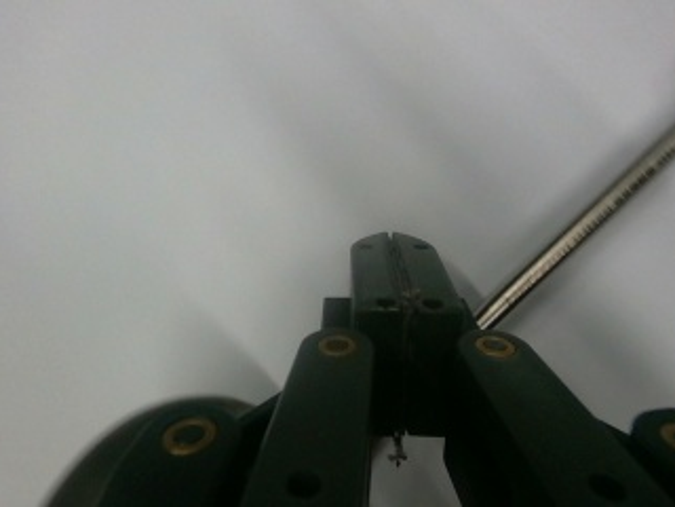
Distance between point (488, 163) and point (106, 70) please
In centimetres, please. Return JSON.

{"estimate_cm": 11.6}

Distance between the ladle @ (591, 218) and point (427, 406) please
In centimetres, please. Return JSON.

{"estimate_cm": 7.4}

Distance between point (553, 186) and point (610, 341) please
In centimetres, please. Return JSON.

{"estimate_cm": 4.3}

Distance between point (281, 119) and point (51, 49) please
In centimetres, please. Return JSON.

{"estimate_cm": 7.5}

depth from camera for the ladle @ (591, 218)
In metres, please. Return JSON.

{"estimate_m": 0.119}

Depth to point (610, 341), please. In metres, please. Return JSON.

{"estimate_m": 0.115}

